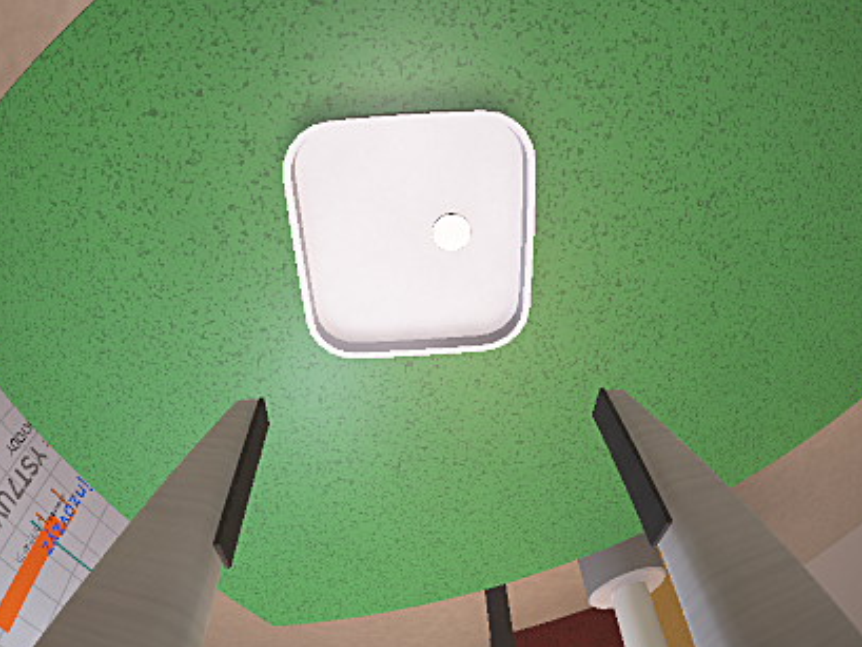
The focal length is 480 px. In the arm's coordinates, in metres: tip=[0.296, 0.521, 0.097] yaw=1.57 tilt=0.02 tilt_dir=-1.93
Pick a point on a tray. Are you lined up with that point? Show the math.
Tray: pixel (388, 220)
Where the gripper would land: (413, 207)
Gap right in the picture ~ -0.012 m
Gap up in the picture ~ -0.006 m
Picture right, in the arm's axes = (cos(yaw), sin(yaw)) = (cos(1.57), sin(1.57)) = (0.001, 1.000)
Picture up, in the arm's axes = (-sin(yaw), cos(yaw)) = (-1.000, 0.001)
Move = gap right * picture right + gap up * picture up = -0.012 * (0.001, 1.000) + (-0.006) * (-1.000, 0.001) = (0.006, -0.012) m
Goal = tip + move = (0.296, 0.521) + (0.006, -0.012) = (0.302, 0.509) m
Distance to move = sqrt(0.006**2 + (-0.012)**2) = 0.013 m
Lined up (within 0.02 m)? 0.013 < 0.02, so yes
